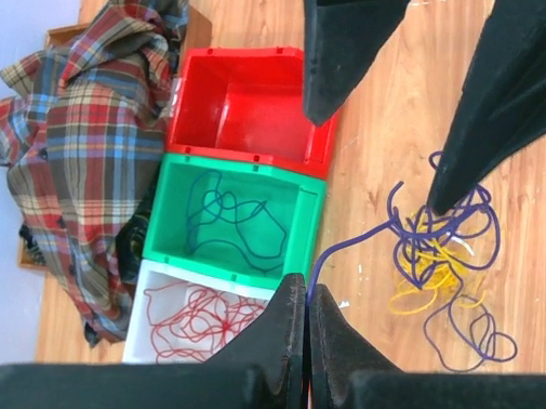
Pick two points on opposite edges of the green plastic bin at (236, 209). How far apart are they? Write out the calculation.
True span ~ 18.5 cm
Opposite edges: (154, 203), (316, 238)
Span in the image = sqrt((316 - 154)**2 + (238 - 203)**2) = 166 px
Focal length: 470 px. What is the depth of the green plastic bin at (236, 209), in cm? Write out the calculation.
Distance from the camera = focal length * true span / span in the image = 470 * 18.5 / 166 = 52.4 cm
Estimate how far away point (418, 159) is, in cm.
48.6
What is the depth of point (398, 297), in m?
0.481
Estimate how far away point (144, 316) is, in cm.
52.4
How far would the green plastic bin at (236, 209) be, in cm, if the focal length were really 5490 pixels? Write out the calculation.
Distance from the camera = focal length * true span / span in the image = 5490 * 18.5 / 166 = 611.8 cm
